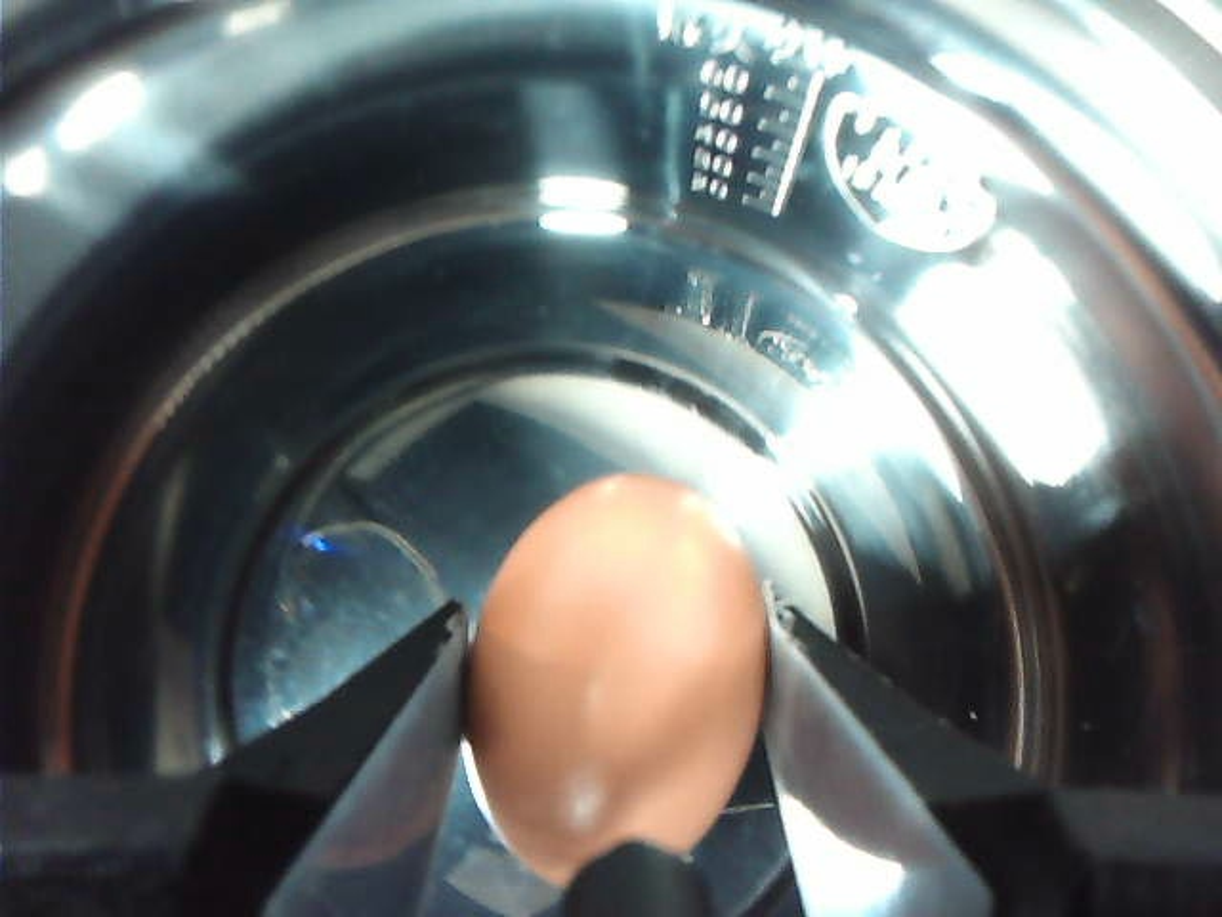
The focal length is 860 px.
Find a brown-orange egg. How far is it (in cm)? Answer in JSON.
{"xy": [606, 726], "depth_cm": 10.4}
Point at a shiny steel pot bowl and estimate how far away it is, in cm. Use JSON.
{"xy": [896, 289], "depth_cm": 13.8}
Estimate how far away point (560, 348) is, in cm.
18.1
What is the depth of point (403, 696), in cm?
9.7
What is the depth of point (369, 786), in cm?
8.7
